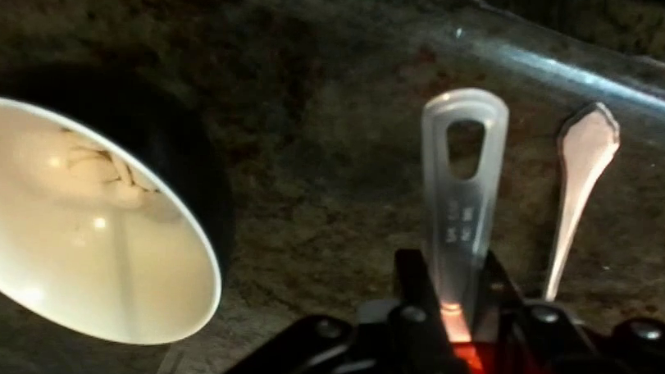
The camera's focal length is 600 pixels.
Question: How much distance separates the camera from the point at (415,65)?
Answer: 20.7 cm.

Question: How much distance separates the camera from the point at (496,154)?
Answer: 14.8 cm.

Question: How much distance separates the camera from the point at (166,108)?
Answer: 20.8 cm.

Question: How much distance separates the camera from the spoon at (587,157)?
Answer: 20.9 cm.

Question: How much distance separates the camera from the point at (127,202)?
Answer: 26.0 cm.

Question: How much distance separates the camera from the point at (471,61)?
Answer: 20.3 cm.

